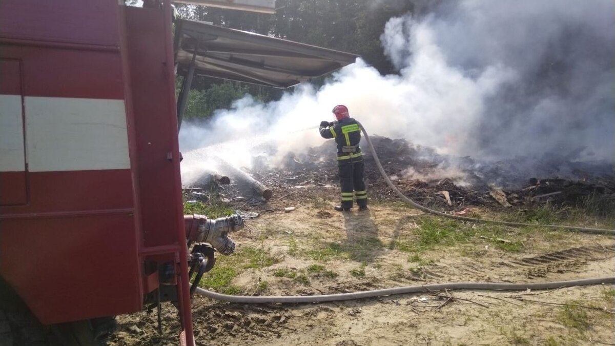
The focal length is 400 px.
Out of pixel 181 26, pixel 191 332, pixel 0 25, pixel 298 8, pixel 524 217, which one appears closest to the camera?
pixel 0 25

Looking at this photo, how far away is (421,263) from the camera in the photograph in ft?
16.1

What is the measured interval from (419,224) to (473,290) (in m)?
2.65

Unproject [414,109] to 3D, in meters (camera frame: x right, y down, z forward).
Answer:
(3.84, -2.27, 14.20)

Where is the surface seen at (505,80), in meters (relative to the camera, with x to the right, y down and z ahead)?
(7.44, -3.48, 14.95)

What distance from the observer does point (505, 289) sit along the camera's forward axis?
13.8ft

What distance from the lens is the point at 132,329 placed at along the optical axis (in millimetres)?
3443

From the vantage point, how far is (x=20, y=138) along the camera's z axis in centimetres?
187

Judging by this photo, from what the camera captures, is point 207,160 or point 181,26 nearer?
point 181,26

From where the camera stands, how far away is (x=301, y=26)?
25141 millimetres

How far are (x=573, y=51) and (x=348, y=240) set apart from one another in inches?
532

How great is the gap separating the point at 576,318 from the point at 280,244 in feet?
11.5

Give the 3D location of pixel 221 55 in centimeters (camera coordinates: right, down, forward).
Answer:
(-76, -104, 352)

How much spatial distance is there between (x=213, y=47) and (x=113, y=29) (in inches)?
48.6

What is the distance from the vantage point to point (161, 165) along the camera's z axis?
2334 millimetres

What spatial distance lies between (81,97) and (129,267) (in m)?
0.89

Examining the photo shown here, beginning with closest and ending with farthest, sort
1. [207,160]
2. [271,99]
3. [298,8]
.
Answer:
[207,160], [271,99], [298,8]

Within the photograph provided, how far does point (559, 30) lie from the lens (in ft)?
46.5

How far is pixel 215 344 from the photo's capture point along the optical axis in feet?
11.0

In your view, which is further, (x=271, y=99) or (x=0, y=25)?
(x=271, y=99)

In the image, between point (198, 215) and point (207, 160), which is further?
point (207, 160)

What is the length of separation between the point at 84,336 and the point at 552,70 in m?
17.1

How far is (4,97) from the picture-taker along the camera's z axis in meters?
1.84
